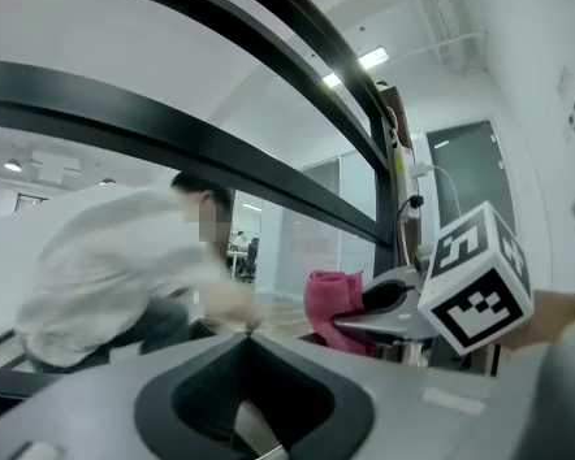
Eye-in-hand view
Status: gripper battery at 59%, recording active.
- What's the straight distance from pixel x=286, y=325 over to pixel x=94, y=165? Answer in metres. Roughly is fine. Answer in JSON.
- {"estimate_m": 5.80}
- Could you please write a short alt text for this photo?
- A wide-angle view past dark bars shows a gripper holding a pink cloth while a blurred person in a white top crouches nearby.
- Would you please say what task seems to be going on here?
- A gripper seems to be handling a pink cloth, perhaps to wipe or tidy something.
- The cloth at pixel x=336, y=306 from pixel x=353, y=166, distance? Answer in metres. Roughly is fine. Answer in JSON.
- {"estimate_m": 2.75}
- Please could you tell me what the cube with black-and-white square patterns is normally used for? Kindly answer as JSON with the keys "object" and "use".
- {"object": "cube with black-and-white marker patterns", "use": "letting a camera track position and orientation"}
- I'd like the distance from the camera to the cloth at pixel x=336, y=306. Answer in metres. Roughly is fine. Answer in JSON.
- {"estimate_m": 0.20}
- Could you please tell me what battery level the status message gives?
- The status message gives the gripper battery level as 59%.
